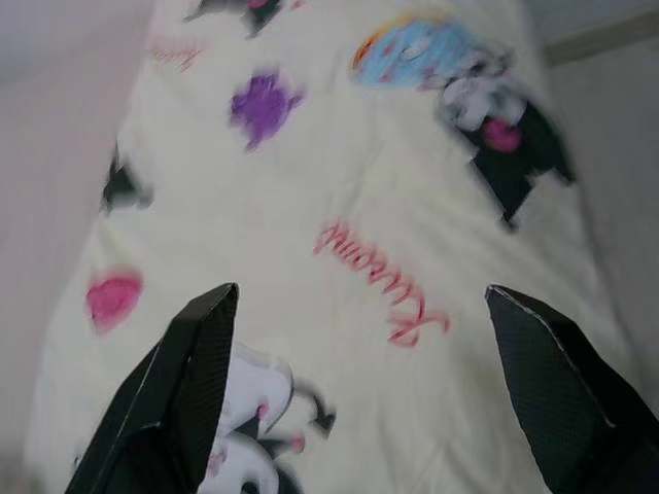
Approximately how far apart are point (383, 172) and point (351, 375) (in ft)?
0.48

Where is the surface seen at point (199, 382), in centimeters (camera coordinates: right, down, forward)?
(-2.5, 2.7, 8.1)

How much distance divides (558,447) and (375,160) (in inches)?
10.15

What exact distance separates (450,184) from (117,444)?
25.6 centimetres

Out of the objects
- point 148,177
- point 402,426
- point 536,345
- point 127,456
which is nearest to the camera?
point 127,456

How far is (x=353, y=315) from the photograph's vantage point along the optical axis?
0.883ft

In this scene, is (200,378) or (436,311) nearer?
(200,378)

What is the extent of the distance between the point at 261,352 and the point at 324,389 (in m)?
0.05

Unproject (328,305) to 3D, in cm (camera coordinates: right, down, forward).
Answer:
(0.0, 4.3, 28.1)

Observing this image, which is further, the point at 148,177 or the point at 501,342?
the point at 148,177

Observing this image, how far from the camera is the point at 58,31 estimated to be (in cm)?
84.0

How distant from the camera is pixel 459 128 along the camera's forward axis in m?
0.30

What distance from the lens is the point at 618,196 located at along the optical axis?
2.805 feet

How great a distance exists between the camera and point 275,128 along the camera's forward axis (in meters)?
0.39

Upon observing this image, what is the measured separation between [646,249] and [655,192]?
0.12 m

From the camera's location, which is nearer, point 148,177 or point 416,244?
point 416,244

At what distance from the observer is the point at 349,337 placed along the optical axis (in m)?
0.26

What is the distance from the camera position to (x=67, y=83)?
0.85m

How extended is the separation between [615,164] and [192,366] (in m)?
1.02

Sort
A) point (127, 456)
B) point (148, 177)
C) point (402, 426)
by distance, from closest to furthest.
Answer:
1. point (127, 456)
2. point (402, 426)
3. point (148, 177)

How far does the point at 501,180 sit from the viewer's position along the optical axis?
0.28 metres

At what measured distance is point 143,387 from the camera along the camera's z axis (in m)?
0.07

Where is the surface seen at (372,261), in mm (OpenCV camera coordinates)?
(29, 13, 281)
